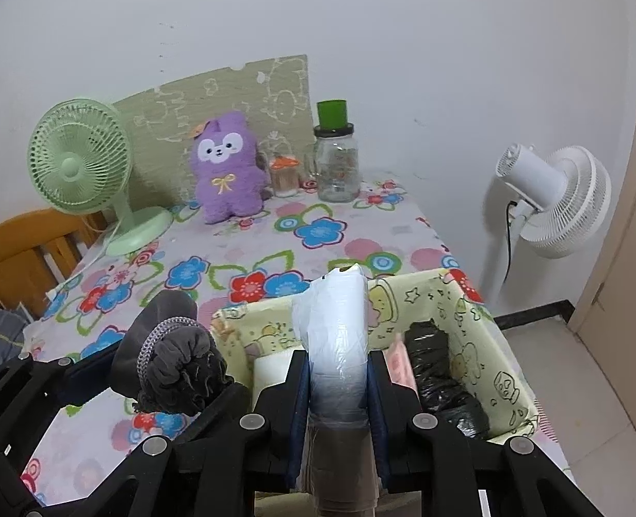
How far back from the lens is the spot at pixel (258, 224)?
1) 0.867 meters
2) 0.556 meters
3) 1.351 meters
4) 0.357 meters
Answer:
2
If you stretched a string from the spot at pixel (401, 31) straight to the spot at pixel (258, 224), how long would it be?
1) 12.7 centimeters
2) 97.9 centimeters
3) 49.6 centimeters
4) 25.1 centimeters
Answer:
3
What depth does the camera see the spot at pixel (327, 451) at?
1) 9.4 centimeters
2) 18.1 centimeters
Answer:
1
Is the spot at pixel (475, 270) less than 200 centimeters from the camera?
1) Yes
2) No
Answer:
1
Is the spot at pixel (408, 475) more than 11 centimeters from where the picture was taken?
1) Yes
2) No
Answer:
2
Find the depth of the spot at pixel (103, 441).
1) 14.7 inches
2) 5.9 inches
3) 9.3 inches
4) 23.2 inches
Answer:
3
